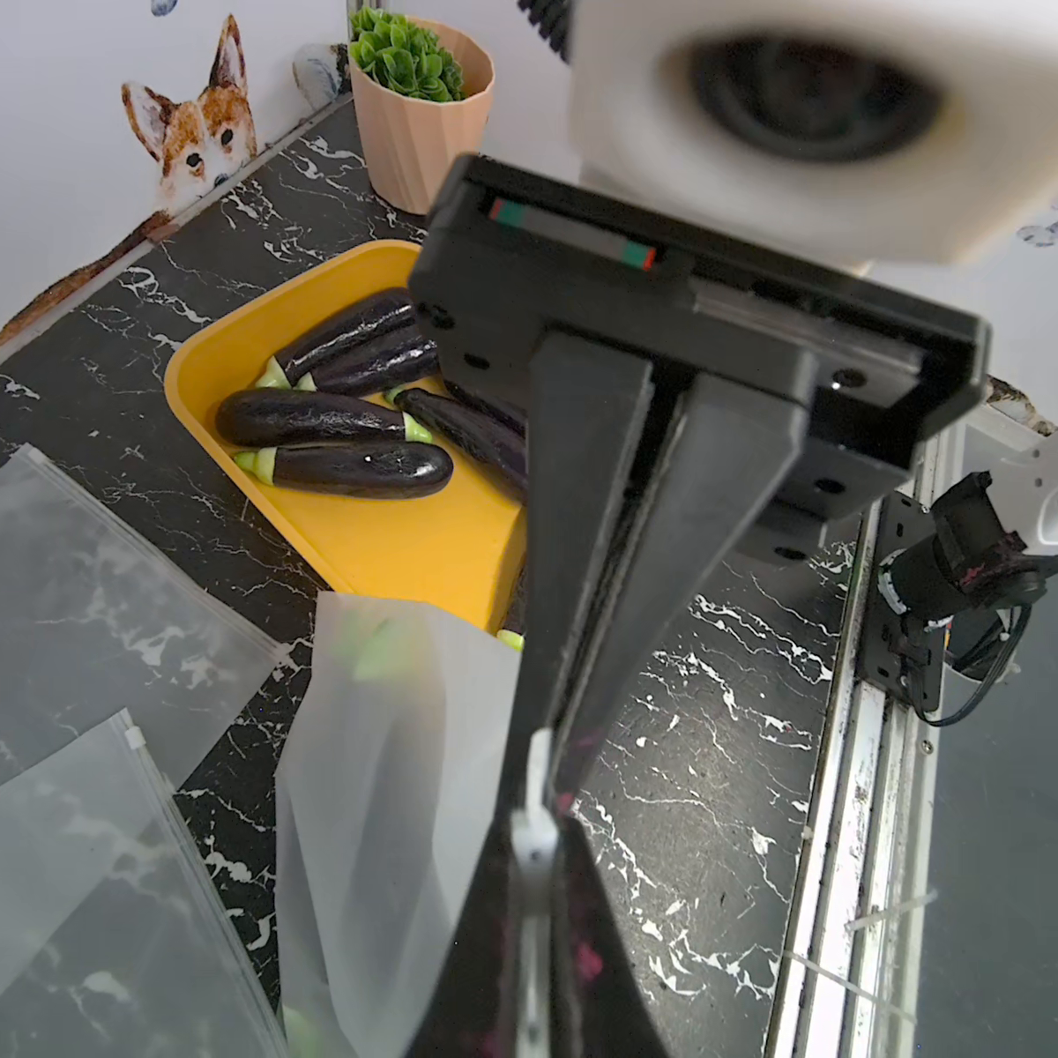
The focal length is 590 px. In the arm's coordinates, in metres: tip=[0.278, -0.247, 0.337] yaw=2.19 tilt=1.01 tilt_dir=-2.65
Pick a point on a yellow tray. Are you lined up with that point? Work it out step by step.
Yellow tray: pixel (435, 548)
Going straight down, the gripper lands at: (432, 876)
Gap right in the image ≈ -0.016 m
Gap up in the image ≈ 0.205 m
Image right, in the arm's axes = (cos(yaw), sin(yaw)) = (cos(2.19), sin(2.19)) = (-0.580, 0.814)
Image up, in the arm's axes = (-sin(yaw), cos(yaw)) = (-0.814, -0.580)
Move = gap right * image right + gap up * image up = -0.016 * (-0.580, 0.814) + 0.205 * (-0.814, -0.580) = (-0.158, -0.132) m
Goal = tip + move = (0.278, -0.247) + (-0.158, -0.132) = (0.120, -0.379) m
Length of the move = sqrt((-0.158)^2 + (-0.132)^2) = 0.206 m
Lined up (within 0.02 m)? 0.206 >= 0.02, so no
